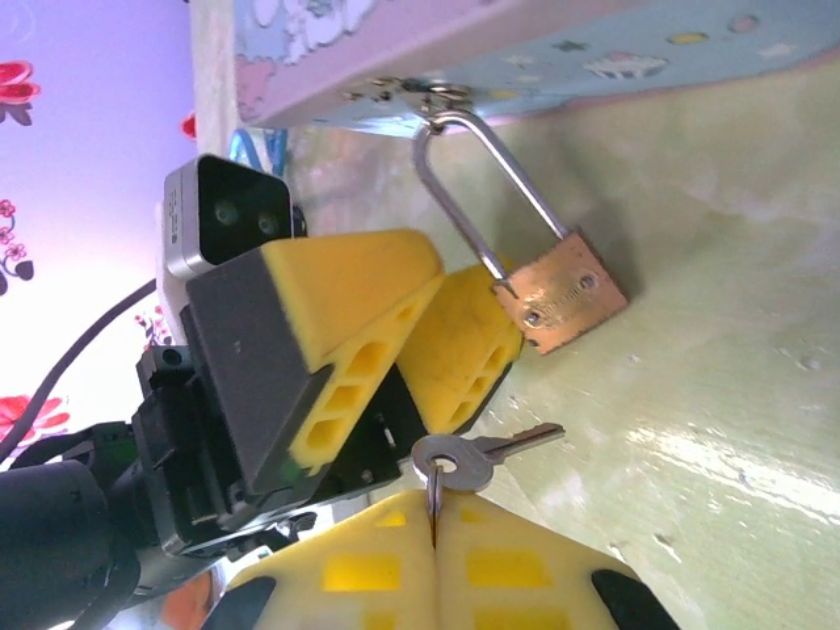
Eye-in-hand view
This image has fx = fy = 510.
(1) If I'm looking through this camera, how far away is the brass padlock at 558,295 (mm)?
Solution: roughly 143 mm
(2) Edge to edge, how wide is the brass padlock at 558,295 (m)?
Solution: roughly 0.026 m
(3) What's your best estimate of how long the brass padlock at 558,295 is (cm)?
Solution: roughly 7.3 cm
